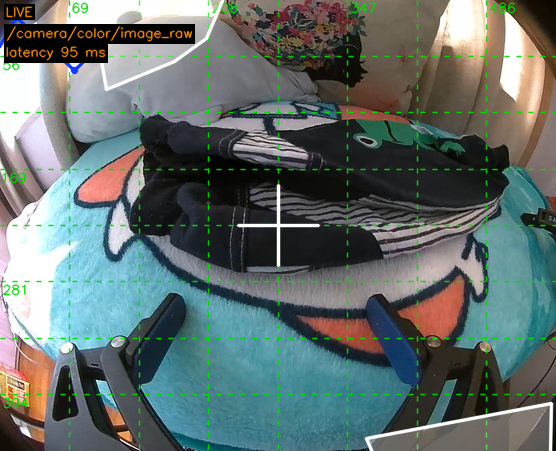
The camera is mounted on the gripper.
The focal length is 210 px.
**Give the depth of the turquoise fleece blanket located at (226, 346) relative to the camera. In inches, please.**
4

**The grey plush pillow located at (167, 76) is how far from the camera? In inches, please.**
7

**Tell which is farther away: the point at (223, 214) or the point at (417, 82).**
point at (417, 82)

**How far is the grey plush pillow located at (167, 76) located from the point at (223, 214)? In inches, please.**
9

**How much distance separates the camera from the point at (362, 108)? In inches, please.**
11

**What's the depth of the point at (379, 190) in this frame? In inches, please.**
4

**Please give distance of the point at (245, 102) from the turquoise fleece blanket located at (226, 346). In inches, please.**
12

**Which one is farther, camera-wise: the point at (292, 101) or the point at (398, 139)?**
point at (292, 101)

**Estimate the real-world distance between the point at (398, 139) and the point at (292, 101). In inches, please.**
7

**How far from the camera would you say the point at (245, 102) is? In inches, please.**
10

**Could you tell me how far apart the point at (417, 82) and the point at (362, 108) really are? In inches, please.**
5

